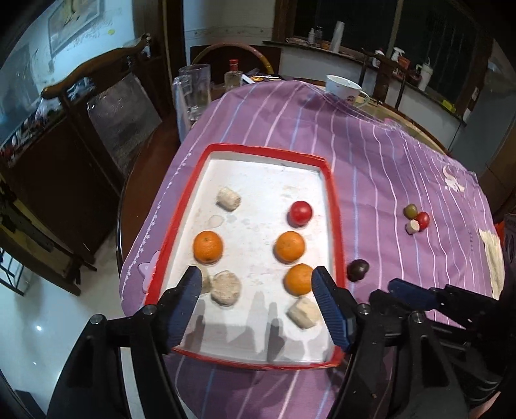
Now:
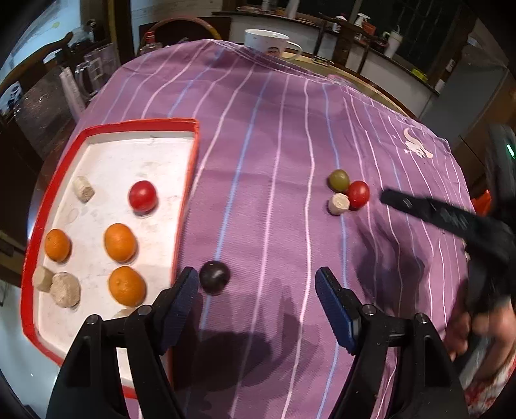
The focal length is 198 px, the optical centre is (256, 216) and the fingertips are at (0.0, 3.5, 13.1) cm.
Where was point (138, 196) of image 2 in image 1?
[301, 212]
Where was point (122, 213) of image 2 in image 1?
[278, 224]
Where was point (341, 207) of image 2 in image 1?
[416, 229]
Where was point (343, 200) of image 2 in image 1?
[416, 224]
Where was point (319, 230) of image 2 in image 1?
[403, 244]
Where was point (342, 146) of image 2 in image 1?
[407, 186]
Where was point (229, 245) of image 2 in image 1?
[361, 251]
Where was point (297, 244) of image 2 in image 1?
[394, 252]
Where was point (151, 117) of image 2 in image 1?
[281, 148]
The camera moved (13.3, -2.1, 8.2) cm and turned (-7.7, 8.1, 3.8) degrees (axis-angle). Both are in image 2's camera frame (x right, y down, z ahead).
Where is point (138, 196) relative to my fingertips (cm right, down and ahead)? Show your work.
Same point in image 1: (301, 212)
Lens distortion: too large to triangulate
Depth ≈ 16.1 cm
Right of the camera ≈ -11.1 cm
Down from the camera ≈ -1.9 cm
From the fingertips = (right, down, depth) - fingertips = (-11.1, -1.9, 16.1) - (0.0, 3.5, 13.1) = (-11.1, -5.4, 3.0) cm
Would the fingertips close on that exact spot? no
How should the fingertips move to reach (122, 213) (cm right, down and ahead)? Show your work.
Same point in image 1: (278, 224)
Lens distortion: too large to triangulate
Depth ≈ 17.6 cm
Right of the camera ≈ -14.3 cm
Down from the camera ≈ -0.4 cm
From the fingertips = (right, down, depth) - fingertips = (-14.3, -0.4, 17.6) - (0.0, 3.5, 13.1) = (-14.3, -3.9, 4.5) cm
Would the fingertips close on that exact spot? no
